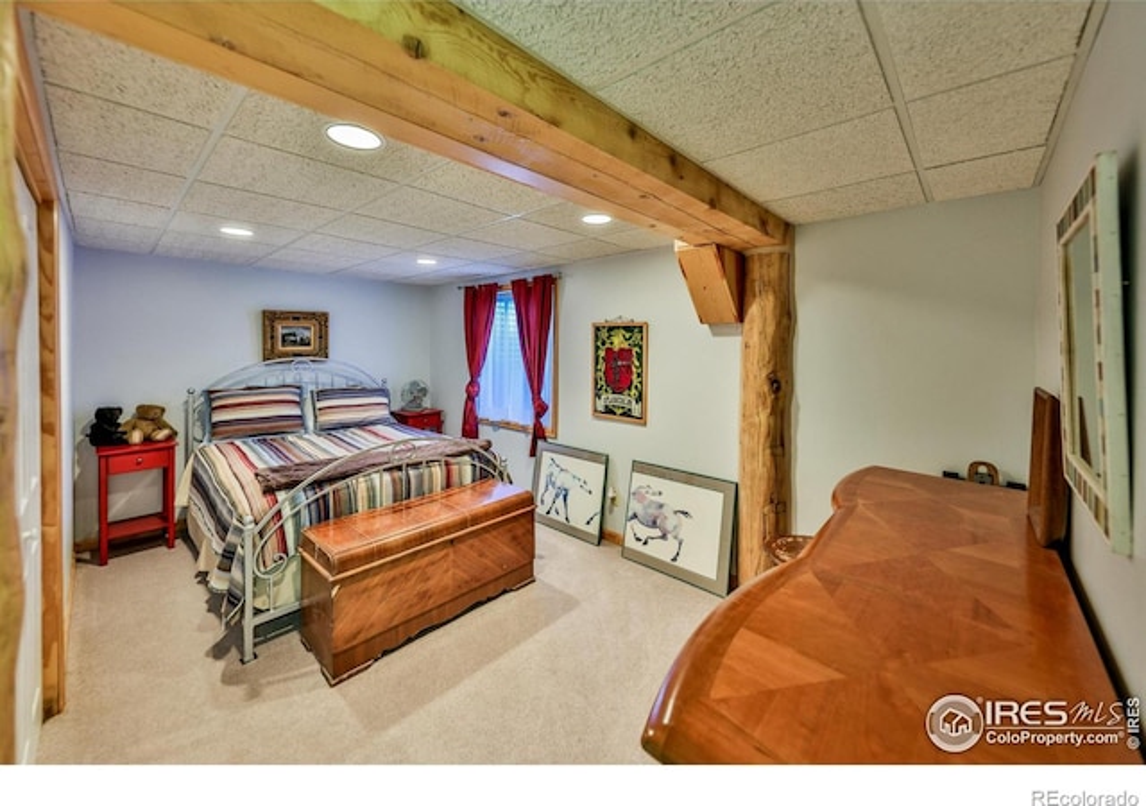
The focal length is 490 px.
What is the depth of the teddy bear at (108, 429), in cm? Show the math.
Endpoints: (106, 406), (106, 446)
Physical size: about 27.9 cm
Size in pixels = 446 - 406 = 40 px
Distance from the camera = focal length * physical size / size in pixels = 490 * 27.9 / 40 = 341.8 cm
